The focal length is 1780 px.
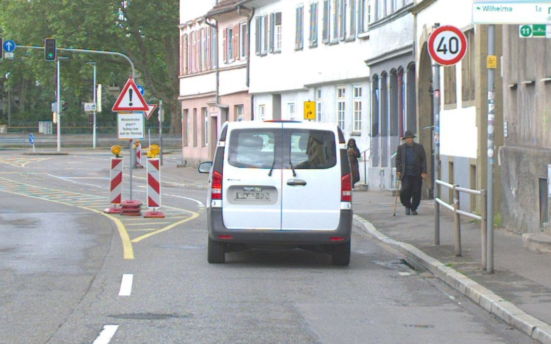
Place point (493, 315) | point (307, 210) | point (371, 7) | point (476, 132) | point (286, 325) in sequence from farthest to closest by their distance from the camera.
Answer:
point (371, 7)
point (476, 132)
point (307, 210)
point (493, 315)
point (286, 325)

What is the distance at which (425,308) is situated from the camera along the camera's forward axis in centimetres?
1800

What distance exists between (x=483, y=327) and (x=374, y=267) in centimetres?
762

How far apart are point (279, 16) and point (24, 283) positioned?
51039 mm

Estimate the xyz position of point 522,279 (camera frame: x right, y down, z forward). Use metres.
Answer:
(2.75, 1.19, 19.81)

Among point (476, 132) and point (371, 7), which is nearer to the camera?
point (476, 132)

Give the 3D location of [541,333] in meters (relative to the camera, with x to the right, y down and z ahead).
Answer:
(2.25, 1.36, 15.03)

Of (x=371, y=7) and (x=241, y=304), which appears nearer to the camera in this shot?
(x=241, y=304)

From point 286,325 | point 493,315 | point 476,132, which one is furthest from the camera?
point 476,132

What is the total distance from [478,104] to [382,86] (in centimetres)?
2355

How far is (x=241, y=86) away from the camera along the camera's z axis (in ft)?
251

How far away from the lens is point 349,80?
6060cm

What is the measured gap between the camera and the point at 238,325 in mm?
15555

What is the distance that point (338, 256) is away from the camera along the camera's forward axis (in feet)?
74.3

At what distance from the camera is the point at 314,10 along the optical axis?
65.4m

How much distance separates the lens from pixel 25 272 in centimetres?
2206

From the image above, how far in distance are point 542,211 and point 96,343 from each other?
44.7ft

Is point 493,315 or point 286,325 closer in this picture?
point 286,325

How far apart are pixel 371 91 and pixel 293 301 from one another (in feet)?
136

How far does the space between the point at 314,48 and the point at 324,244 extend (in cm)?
4380

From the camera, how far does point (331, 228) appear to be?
21988mm

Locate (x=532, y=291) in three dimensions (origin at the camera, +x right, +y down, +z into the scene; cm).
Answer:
(266, 124, 1845)

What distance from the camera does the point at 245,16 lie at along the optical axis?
7570 centimetres
